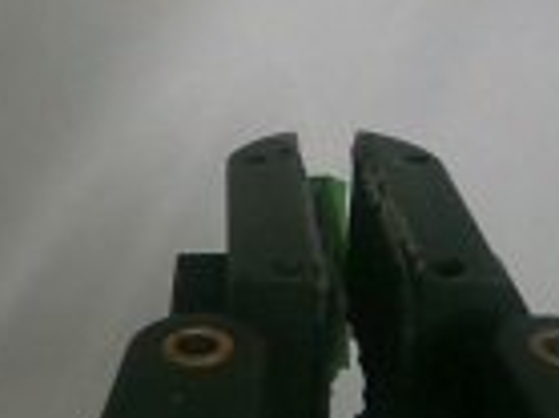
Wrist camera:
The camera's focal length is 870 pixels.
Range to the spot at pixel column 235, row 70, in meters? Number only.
0.146
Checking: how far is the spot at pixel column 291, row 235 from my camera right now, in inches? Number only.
3.4
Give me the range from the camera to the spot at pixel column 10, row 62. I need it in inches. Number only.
5.5
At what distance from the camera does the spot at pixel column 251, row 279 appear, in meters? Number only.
0.080
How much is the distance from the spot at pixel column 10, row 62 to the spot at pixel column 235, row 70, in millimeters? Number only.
37
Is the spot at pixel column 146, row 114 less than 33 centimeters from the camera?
Yes.
